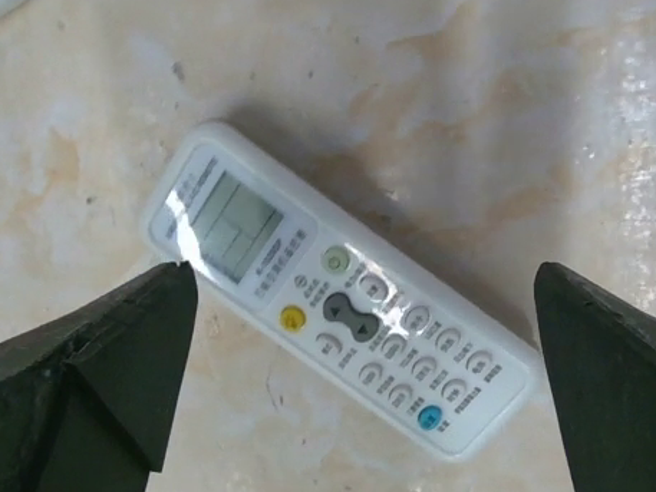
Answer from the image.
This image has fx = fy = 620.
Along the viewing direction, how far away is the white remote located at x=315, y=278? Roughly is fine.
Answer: About 0.19 meters.
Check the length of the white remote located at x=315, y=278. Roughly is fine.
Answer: Estimated 0.13 meters.
